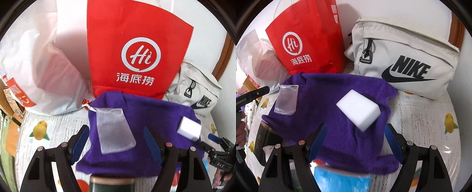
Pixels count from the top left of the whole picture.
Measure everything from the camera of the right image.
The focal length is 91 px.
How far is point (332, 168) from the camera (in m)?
0.110
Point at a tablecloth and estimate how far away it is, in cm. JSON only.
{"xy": [427, 125], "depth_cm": 16.6}
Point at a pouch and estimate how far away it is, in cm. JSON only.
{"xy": [286, 100], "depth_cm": 23.2}
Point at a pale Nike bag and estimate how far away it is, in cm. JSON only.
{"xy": [405, 62], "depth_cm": 16.4}
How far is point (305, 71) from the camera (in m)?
0.272
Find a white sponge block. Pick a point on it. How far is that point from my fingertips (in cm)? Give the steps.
Where the fingertips would meet: at (356, 125), depth ≈ 12.9 cm
White sponge block: at (358, 109), depth ≈ 15.9 cm
Forward = object depth − fingertip depth = 15.9 − 12.9 = 3.0 cm
Right of the fingertips ≈ 0.3 cm
Down from the fingertips ≈ -2.1 cm
Straight-line distance = √(forward² + right² + down²) = √(3.0² + 0.3² + (-2.1)²) = 3.7 cm
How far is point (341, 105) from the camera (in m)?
0.184
